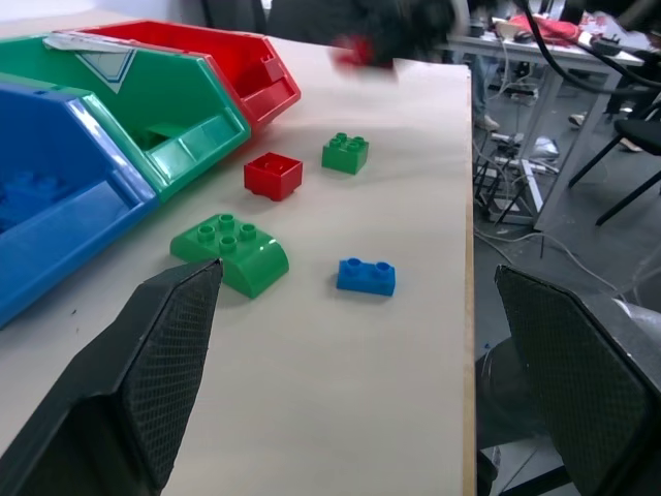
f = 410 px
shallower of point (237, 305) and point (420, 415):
point (420, 415)
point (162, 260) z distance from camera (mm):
235
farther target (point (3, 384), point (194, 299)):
point (3, 384)
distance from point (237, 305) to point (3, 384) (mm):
101
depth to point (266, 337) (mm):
197
